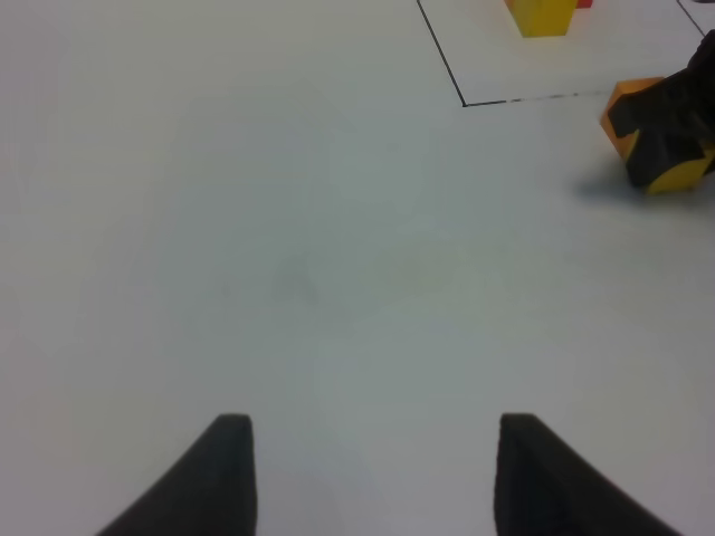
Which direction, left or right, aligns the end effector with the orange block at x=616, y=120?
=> That's right.
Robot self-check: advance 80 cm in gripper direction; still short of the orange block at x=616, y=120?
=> no
